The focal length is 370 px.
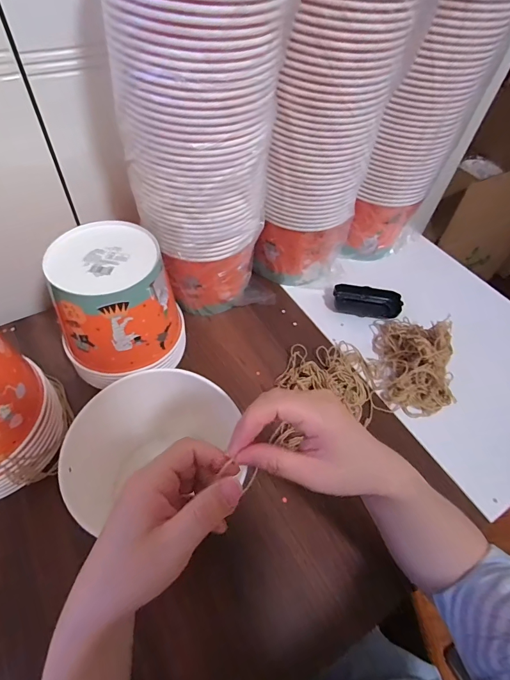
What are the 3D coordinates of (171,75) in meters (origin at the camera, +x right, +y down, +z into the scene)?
(-0.072, -0.230, 0.315)

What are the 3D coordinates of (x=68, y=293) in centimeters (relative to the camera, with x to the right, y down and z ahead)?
(-19.9, -5.0, 39.3)

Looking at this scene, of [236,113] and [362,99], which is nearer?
[236,113]

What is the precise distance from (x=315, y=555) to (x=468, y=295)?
0.553 m

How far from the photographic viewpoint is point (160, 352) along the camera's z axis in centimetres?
49.4

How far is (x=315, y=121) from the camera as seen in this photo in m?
0.429

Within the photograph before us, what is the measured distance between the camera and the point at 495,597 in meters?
0.310

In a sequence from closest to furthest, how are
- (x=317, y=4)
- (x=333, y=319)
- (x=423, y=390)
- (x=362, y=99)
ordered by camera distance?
(x=317, y=4) < (x=362, y=99) < (x=423, y=390) < (x=333, y=319)

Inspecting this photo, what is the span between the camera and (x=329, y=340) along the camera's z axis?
1.971 ft

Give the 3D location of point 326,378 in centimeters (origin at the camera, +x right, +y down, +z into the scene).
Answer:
(9.8, 5.2, 52.4)

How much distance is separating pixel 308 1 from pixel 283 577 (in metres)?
0.573

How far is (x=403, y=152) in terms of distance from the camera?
0.533 m

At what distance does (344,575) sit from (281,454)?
25.8 cm

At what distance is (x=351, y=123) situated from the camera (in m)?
0.429

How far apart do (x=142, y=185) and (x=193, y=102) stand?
12.5cm

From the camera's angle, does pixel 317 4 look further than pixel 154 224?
No

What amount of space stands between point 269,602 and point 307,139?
519 mm

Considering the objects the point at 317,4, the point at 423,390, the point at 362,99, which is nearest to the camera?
the point at 317,4

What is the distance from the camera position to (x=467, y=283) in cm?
72.2

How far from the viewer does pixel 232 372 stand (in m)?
0.544

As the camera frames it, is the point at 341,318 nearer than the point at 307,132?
No

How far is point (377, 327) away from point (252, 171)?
0.330 metres

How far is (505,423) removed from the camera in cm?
67.3
